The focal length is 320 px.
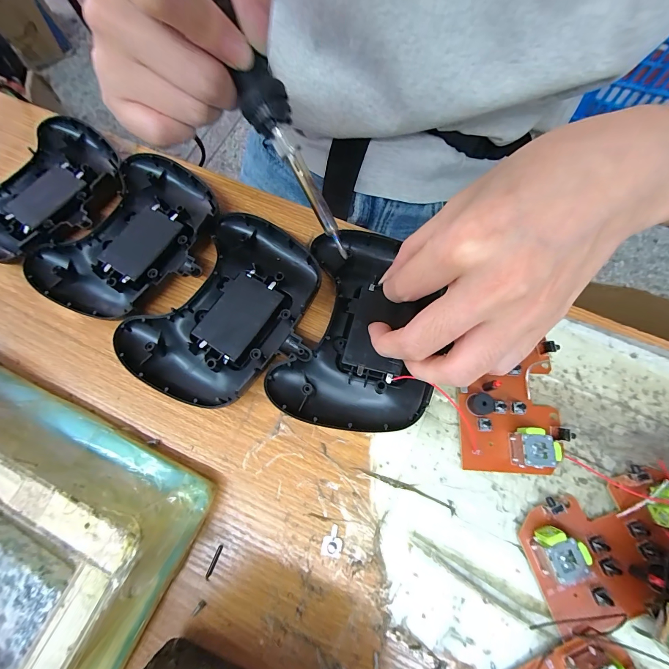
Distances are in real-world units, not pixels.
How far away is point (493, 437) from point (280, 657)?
0.501ft

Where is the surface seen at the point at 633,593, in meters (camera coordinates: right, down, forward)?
(0.143, 0.124, 0.153)

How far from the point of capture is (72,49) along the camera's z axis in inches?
62.18

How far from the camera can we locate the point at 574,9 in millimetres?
162

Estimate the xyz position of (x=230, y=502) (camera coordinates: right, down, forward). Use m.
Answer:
(-0.058, 0.093, 0.176)

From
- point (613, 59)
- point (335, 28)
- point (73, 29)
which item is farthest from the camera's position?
point (73, 29)

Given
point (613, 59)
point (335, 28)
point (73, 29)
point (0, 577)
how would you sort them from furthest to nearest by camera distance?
point (73, 29) > point (335, 28) > point (613, 59) > point (0, 577)

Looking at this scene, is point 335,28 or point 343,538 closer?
point 343,538

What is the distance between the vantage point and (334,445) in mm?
184

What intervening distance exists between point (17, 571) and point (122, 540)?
59 millimetres

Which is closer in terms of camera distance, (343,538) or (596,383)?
(343,538)

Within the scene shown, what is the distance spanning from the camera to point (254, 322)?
7.69 inches

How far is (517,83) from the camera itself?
0.630ft

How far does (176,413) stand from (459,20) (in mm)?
278

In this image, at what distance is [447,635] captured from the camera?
152 millimetres

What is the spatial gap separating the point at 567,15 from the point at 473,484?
9.85 inches

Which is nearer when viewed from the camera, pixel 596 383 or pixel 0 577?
pixel 0 577

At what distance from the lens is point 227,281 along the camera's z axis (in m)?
0.210

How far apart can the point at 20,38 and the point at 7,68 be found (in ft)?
3.573

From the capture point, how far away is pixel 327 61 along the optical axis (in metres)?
0.236

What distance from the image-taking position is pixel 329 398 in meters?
0.188

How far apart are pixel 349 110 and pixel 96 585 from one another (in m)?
0.319

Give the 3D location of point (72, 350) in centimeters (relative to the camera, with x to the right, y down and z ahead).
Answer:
(-17.0, 1.1, 20.7)
